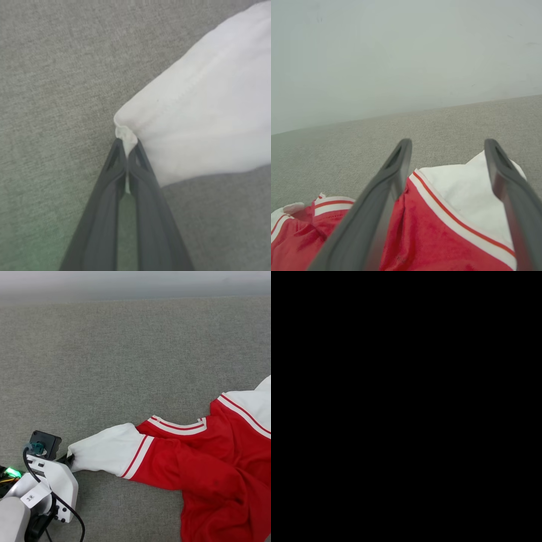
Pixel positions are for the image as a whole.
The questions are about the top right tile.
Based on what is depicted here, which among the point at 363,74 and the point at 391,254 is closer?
the point at 391,254

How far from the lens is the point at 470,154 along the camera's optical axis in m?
0.26

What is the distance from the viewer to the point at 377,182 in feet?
0.27

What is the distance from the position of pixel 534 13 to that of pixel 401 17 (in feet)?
1.10

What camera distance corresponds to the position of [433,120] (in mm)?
380

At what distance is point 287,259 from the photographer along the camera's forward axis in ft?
0.58

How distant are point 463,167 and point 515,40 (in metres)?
0.41

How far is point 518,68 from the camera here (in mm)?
456

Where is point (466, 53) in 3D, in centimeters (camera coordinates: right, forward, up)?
(16.3, 48.1, 22.6)

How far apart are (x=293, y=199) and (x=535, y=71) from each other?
61.1 cm

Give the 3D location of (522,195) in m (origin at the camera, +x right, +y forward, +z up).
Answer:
(0.045, 0.064, -0.024)

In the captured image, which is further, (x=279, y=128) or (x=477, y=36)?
(x=279, y=128)

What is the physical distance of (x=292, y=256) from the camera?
17.7 centimetres

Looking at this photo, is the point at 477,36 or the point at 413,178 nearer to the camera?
the point at 413,178

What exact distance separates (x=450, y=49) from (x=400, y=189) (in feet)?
1.62

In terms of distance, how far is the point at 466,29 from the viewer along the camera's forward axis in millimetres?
446

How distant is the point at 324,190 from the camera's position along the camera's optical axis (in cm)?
31.3
